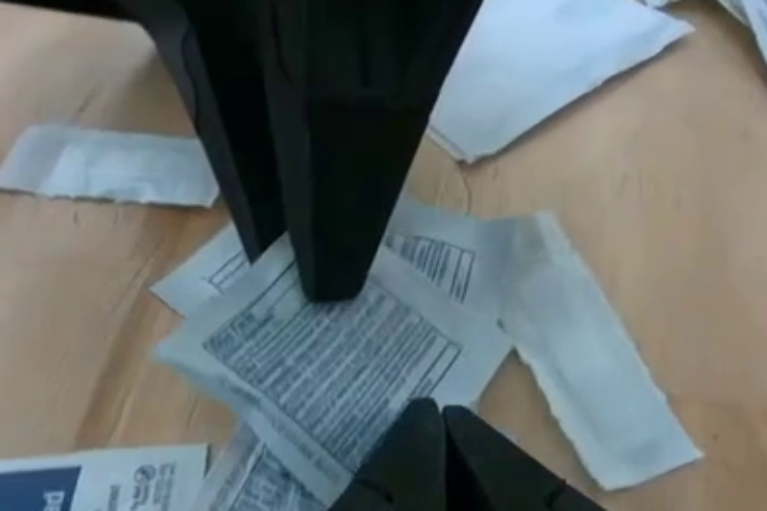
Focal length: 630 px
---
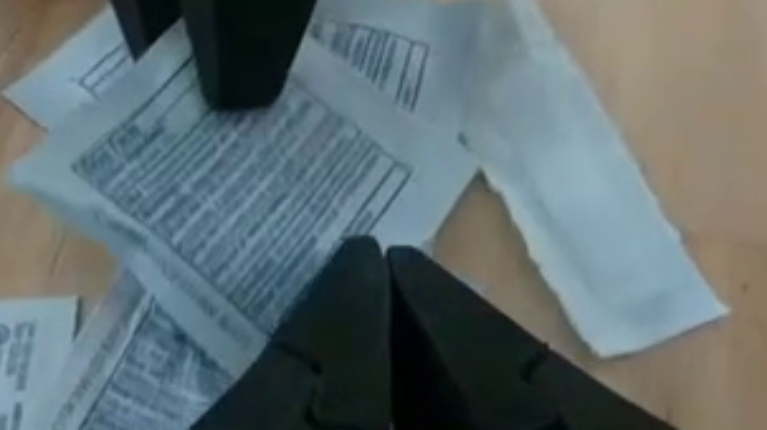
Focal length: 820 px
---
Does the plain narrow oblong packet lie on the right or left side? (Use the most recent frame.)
Right.
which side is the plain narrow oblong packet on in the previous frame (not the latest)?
Right.
